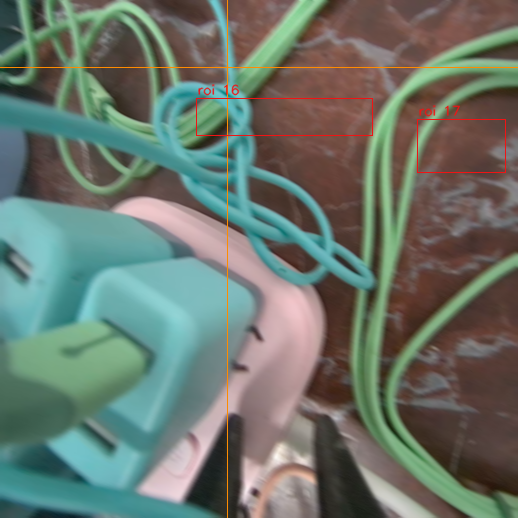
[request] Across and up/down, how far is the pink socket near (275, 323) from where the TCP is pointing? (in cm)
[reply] 0.1 cm to the right and 2.8 cm up
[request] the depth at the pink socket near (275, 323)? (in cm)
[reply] ~9.4 cm
